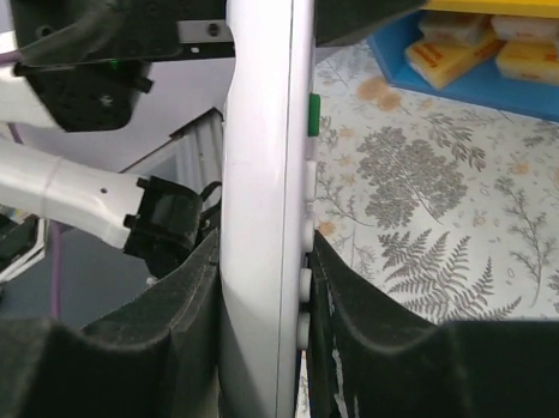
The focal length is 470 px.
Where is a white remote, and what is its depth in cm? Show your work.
Location: (268, 229)
Endpoints: (225, 165), (315, 166)
Apparent size = sqrt((315 - 225)^2 + (166 - 165)^2) = 90 px
True size: about 1.9 cm
Depth = focal length * true size / apparent size = 470 * 1.9 / 90 = 9.9 cm
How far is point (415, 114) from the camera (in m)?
0.557
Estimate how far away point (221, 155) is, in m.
0.712
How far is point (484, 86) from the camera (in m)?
0.515
